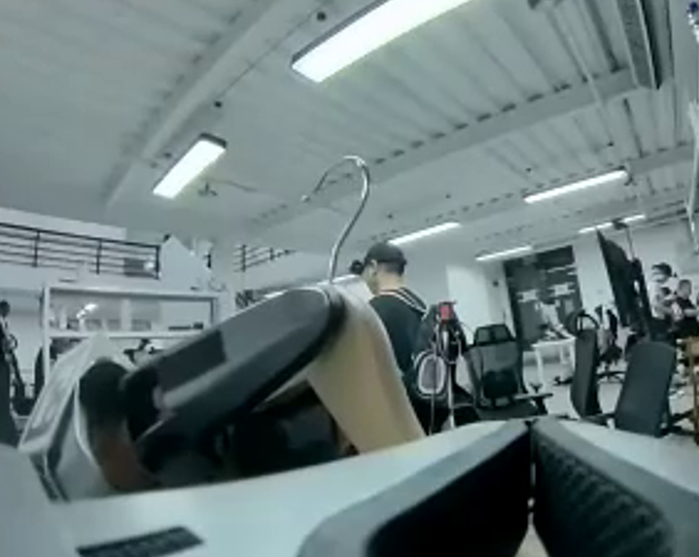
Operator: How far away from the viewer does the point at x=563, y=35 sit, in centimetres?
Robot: 181 centimetres
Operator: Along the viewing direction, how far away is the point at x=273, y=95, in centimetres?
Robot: 273 centimetres
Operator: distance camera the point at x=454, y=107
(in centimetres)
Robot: 279 centimetres
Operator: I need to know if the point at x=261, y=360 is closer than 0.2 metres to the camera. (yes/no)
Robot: yes
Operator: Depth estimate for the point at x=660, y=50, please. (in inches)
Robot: 56 inches
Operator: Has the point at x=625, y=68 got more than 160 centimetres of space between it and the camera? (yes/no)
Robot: yes
